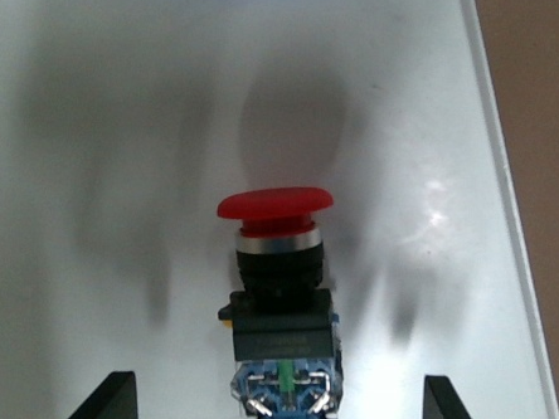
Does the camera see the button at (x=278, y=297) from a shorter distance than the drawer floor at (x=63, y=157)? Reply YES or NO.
YES
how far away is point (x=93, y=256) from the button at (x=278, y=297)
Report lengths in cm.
about 8.1 centimeters
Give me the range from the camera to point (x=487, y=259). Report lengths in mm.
about 174 millimeters
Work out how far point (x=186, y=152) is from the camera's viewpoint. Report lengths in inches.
about 7.4 inches
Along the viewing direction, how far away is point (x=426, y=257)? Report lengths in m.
about 0.177 meters
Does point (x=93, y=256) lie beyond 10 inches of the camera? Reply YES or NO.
NO
